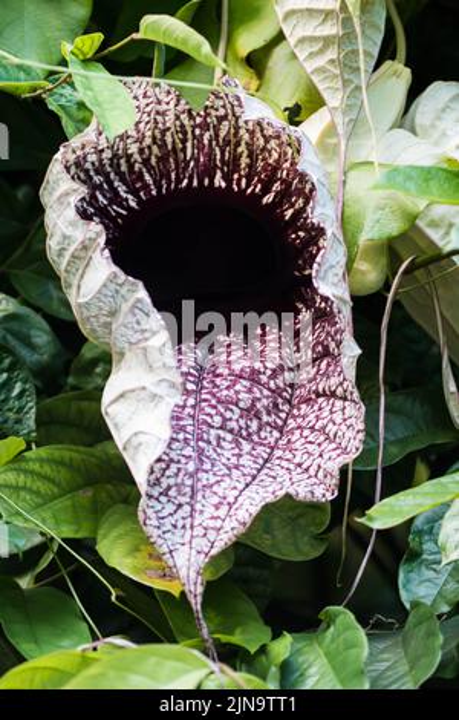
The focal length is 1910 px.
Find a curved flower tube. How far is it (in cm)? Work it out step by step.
Pixel: (230, 261)
Endpoints: (166, 86), (207, 638)
Apparent size = sqrt((207 - 166)^2 + (638 - 86)^2) = 554 px
Physical size ≈ 26.0 cm
Distance from the camera = focal length * physical size / apparent size = 1910 * 26.0 / 554 = 89.6 cm
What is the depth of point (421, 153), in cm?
92.0
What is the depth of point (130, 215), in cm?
93.5
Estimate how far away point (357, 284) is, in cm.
92.6
